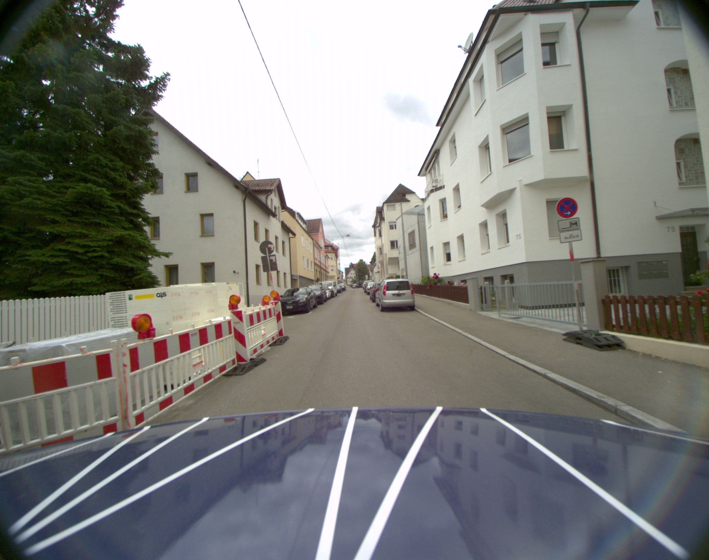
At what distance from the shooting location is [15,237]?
6.23m

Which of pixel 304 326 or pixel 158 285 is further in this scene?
pixel 304 326

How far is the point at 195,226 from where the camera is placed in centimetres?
1451

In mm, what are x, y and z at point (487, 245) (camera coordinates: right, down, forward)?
(6881, -1946, 12975)

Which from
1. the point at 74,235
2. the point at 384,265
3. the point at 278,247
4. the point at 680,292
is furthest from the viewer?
the point at 384,265

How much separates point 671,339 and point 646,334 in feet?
1.98

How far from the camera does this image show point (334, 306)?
1726cm

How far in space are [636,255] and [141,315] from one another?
49.9 ft

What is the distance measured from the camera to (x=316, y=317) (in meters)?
12.7

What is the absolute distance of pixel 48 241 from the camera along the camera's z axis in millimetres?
6634

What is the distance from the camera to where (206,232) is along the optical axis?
50.1 feet

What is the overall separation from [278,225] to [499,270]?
1700 centimetres

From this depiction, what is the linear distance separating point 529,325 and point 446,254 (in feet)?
46.8

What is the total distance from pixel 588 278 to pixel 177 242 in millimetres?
17896

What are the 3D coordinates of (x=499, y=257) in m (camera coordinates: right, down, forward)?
(6.54, -1.14, 11.39)

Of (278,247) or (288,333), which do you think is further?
(278,247)

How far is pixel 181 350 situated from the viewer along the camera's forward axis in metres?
3.47

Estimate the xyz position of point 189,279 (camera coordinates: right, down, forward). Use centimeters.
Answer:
(-959, -18, 1439)

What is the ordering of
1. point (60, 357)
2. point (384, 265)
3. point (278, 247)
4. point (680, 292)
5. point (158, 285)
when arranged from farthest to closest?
point (384, 265)
point (278, 247)
point (680, 292)
point (158, 285)
point (60, 357)

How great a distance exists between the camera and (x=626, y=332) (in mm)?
4397

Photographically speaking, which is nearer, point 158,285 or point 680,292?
point 158,285

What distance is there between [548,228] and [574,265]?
173 centimetres

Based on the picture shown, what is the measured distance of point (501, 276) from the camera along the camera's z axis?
11386 mm
